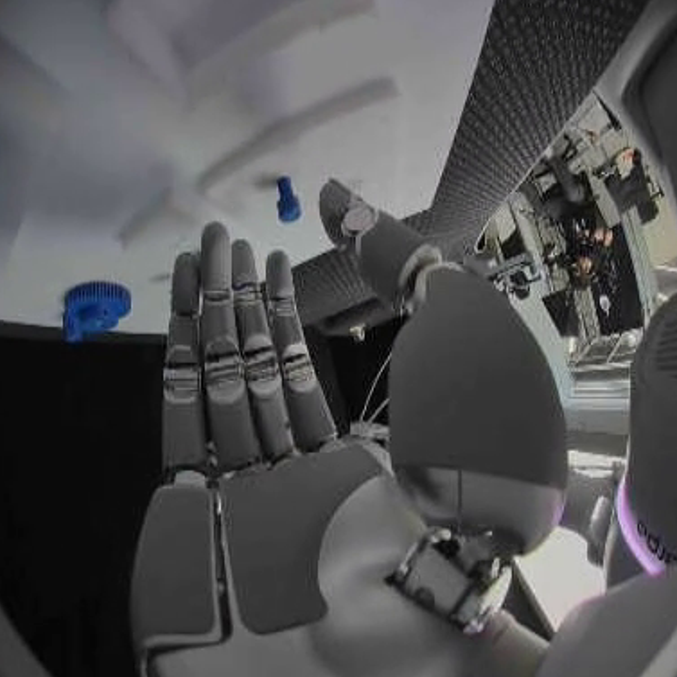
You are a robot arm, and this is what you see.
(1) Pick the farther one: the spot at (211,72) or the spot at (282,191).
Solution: spot at (282,191)
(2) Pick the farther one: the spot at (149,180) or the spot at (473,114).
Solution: spot at (473,114)
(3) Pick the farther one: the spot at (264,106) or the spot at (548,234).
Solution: spot at (548,234)
